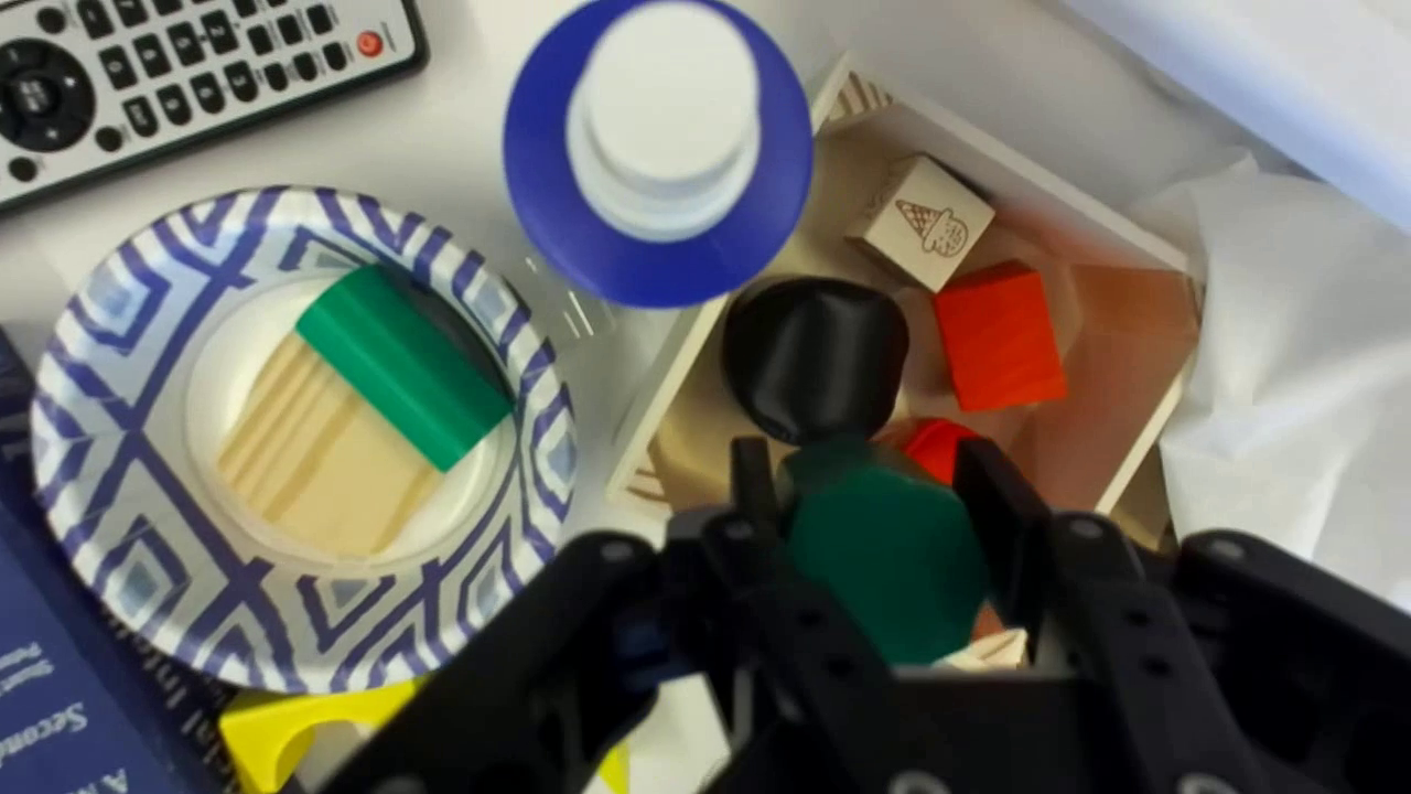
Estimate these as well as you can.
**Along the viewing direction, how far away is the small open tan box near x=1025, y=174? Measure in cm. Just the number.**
22.0

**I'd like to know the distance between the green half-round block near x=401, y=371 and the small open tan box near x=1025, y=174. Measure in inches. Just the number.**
7.3

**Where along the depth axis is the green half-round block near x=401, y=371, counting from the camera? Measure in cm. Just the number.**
23.9

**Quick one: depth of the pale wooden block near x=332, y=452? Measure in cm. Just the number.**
26.5

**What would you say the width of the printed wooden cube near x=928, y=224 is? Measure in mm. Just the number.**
32

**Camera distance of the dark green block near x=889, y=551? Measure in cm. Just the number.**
14.5

